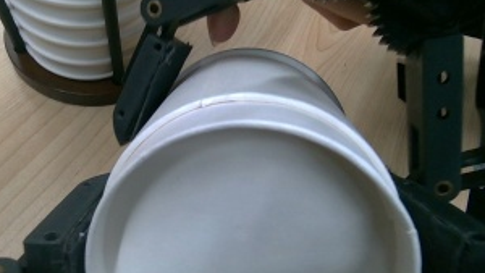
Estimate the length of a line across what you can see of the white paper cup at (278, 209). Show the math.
Real size ≈ 5.4 cm
Endpoints: (97, 209), (403, 209)
Apparent size = 403 - 97 = 306 px
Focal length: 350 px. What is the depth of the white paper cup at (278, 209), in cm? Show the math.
Distance from the camera = focal length * real size / apparent size = 350 * 5.4 / 306 = 6.2 cm
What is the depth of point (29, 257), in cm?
6.7
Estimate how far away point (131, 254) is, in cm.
7.0
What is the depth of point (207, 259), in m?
0.068
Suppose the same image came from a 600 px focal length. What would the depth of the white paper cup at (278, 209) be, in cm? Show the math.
Distance from the camera = focal length * real size / apparent size = 600 * 5.4 / 306 = 10.6 cm
